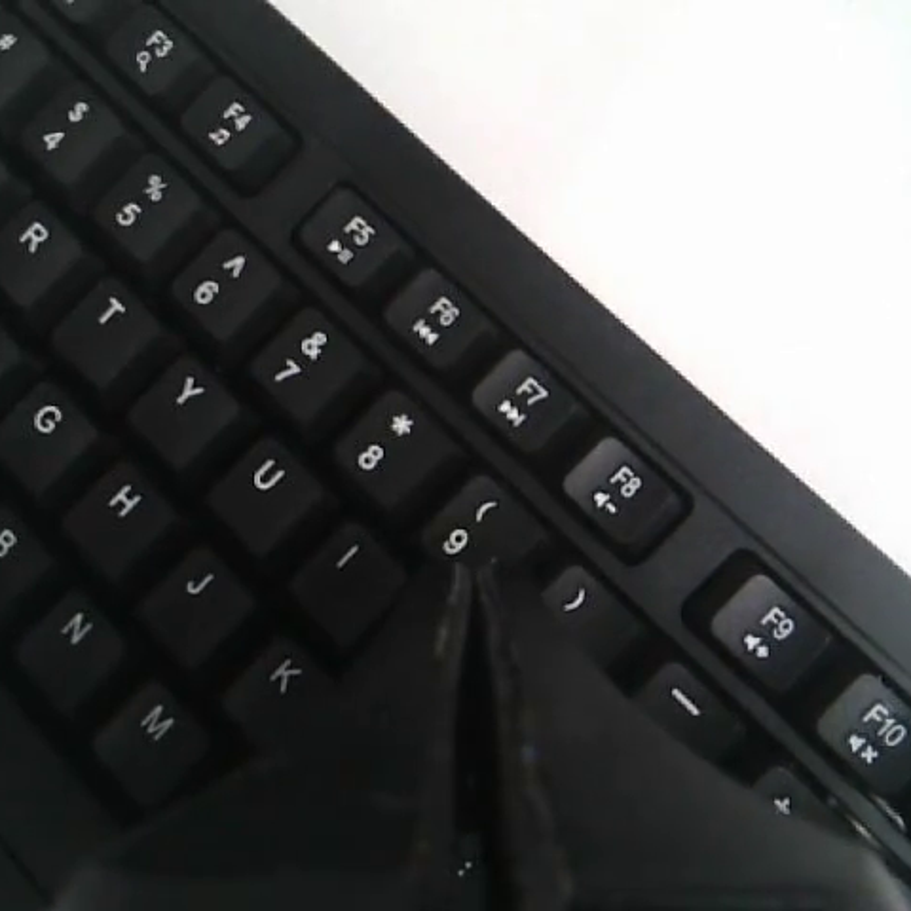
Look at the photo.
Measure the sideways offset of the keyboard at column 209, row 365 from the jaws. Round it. It's 4 cm to the left.
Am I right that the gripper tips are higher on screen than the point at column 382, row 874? Yes.
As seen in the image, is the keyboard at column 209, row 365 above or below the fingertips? The keyboard at column 209, row 365 appears above the fingertips in the image.
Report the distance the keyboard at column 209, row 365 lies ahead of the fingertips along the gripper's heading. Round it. It's 4 cm.
